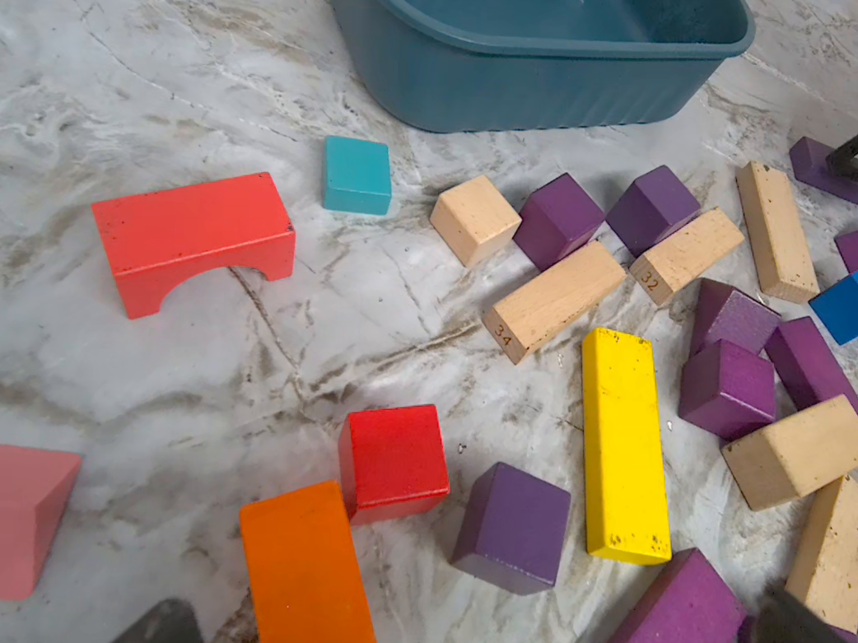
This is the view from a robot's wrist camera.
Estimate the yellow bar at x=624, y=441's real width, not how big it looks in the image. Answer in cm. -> about 3.2 centimetres
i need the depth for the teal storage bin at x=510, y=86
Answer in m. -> about 0.264 metres
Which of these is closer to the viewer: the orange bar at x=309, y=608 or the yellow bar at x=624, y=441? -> the orange bar
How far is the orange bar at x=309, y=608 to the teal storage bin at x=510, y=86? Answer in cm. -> about 21.5 centimetres
